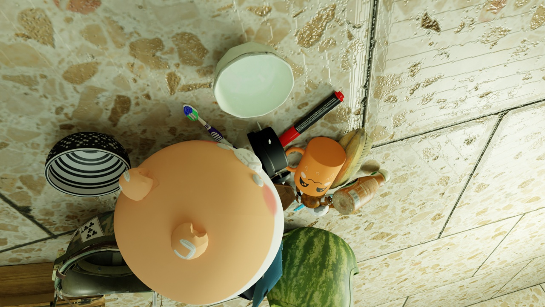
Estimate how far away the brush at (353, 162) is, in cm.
80.2
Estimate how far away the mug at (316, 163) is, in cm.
78.1
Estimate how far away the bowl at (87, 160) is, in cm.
61.4
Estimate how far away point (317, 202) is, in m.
0.851
